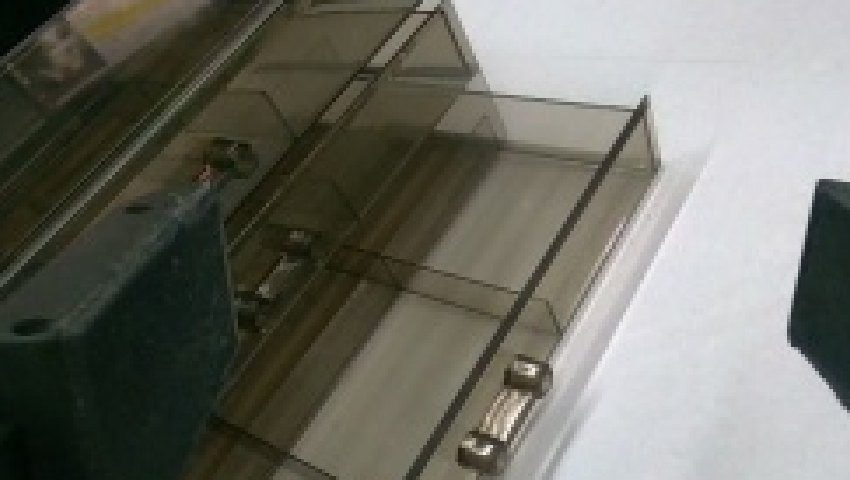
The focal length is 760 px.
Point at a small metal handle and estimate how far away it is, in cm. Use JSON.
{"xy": [487, 443], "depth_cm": 19.6}
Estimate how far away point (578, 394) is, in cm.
21.7
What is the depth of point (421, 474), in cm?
18.3
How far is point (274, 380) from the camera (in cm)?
22.7
